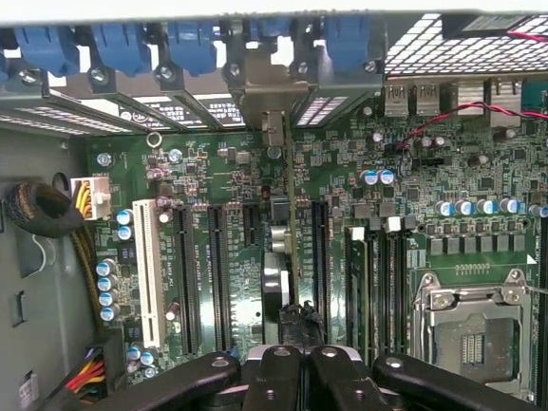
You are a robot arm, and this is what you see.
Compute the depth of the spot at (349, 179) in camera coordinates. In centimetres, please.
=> 22.4 centimetres.
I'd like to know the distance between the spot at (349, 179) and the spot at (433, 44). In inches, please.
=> 3.9 inches.
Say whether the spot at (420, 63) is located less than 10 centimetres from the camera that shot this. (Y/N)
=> N.
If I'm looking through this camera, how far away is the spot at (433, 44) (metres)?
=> 0.139 metres.
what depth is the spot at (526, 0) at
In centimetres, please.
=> 7.2 centimetres.
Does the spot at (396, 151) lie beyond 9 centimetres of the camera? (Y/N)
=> Y.
